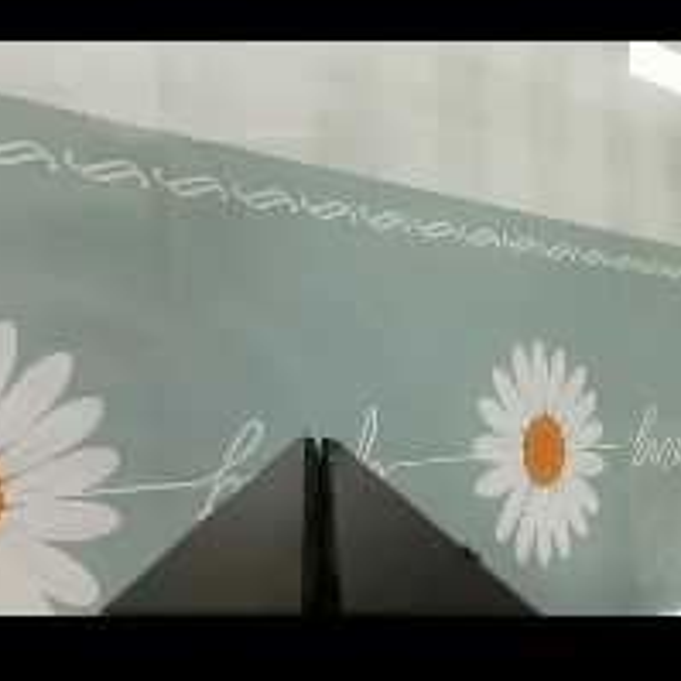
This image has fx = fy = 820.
> Please tell me the depth of the spot at pixel (x=169, y=378) as seen from the camera. Tell me briefly.
304 millimetres.
> What's farther from the viewpoint: the spot at pixel (x=272, y=319) or the spot at pixel (x=135, y=549)? Answer in a sentence.
I think the spot at pixel (x=272, y=319).
> Which sits closer to the camera, the spot at pixel (x=63, y=347) or the spot at pixel (x=655, y=340), in this frame? Answer in a sentence.
The spot at pixel (x=63, y=347) is nearer the lens.
